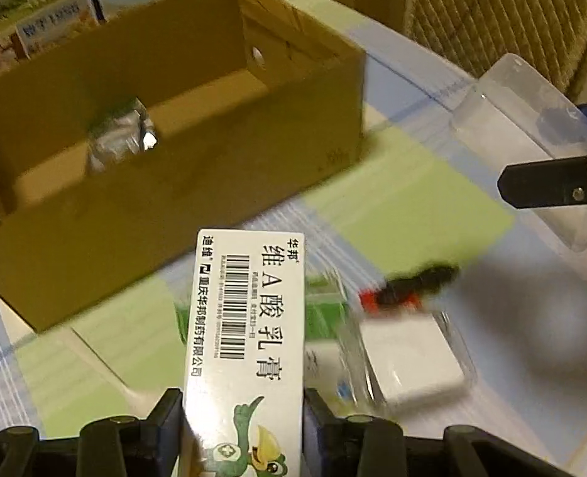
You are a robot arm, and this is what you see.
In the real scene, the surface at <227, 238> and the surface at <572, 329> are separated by 33.0cm, point to point.
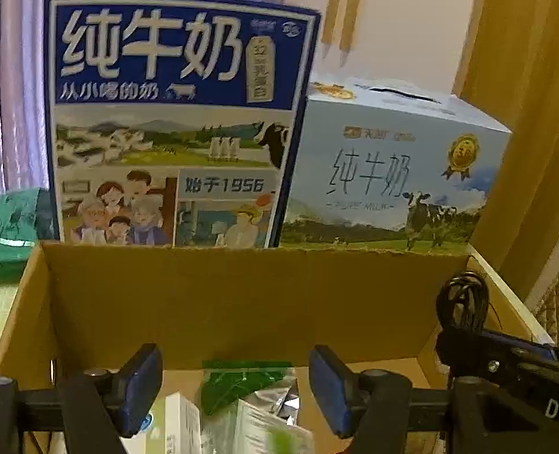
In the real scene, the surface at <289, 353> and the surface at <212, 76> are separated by 24.2cm, point to point.
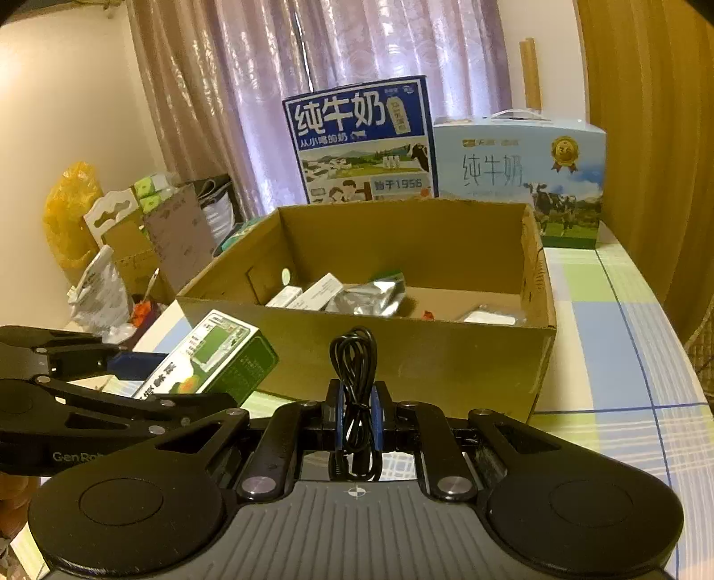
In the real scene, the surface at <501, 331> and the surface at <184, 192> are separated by 141.4cm, point to point.
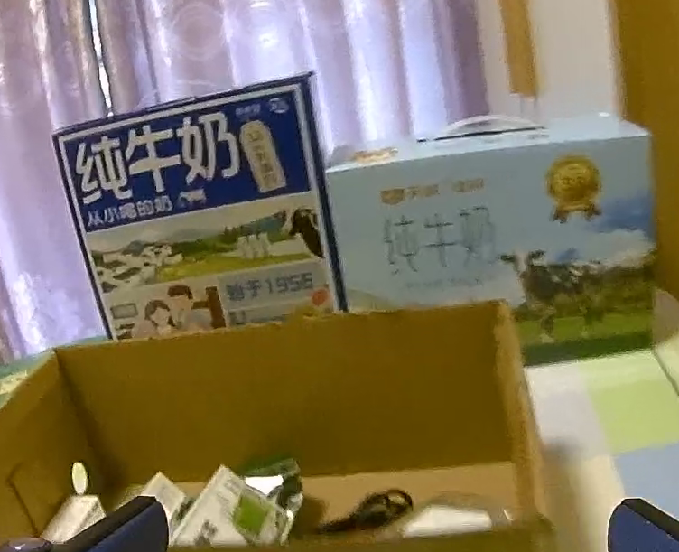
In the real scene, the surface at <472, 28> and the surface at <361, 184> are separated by 98.1cm, point to point.
